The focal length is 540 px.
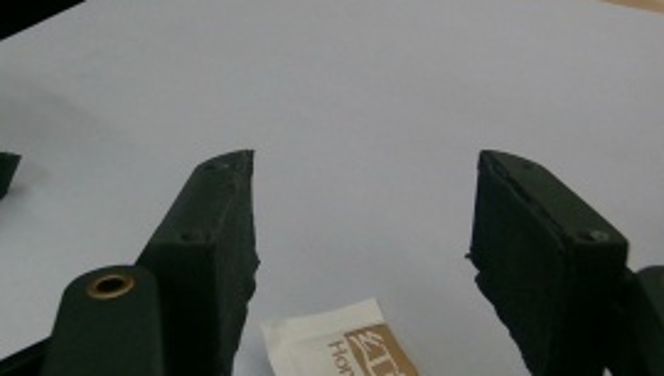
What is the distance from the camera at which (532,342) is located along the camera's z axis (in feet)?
0.264

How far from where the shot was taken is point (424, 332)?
0.686 ft

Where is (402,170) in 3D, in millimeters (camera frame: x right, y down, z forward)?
(35, -9, 273)

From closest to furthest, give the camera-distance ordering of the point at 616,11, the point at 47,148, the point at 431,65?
the point at 47,148 < the point at 431,65 < the point at 616,11

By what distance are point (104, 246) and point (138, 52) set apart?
0.576 feet

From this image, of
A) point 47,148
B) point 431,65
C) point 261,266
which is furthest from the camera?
point 431,65

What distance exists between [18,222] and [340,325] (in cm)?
16.7

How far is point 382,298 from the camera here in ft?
0.724

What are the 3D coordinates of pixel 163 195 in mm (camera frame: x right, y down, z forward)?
(-84, 4, 266)

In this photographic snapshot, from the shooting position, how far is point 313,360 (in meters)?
0.203

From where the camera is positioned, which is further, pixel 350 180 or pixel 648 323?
pixel 350 180

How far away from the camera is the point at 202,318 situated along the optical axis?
7.4 centimetres

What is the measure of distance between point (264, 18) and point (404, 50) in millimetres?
113

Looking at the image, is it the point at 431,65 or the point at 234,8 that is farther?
the point at 234,8

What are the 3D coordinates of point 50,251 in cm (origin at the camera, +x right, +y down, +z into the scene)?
(-12.9, 2.9, 24.3)

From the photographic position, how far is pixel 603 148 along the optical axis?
28.1cm

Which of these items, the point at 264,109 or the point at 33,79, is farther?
the point at 33,79

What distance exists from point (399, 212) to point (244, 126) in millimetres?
106

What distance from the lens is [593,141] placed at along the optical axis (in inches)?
11.22

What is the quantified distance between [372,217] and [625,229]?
0.113 metres

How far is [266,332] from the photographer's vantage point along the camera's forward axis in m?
0.209

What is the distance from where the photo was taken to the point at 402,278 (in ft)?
0.744

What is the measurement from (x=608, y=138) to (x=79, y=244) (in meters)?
0.272
